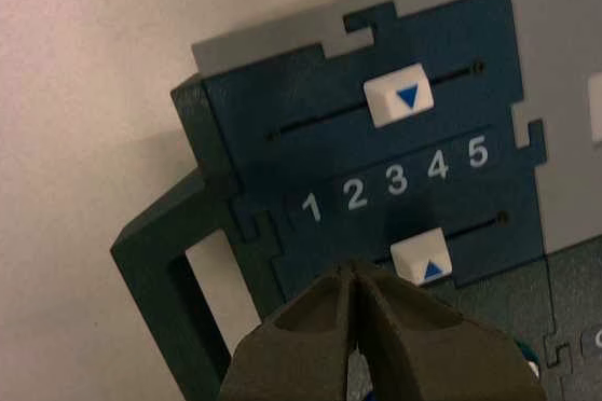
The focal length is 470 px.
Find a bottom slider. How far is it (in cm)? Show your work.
Position in the image: (421, 256)
Edge pixels: (414, 236), (429, 281)
Apparent size = sqrt((429 - 414)^2 + (281 - 236)^2) = 47 px
Real size ≈ 1.6 cm
Distance = focal length * real size / apparent size = 470 * 1.6 / 47 = 16.0 cm
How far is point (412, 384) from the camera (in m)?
0.080
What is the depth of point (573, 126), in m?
0.164
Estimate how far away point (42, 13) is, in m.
0.201
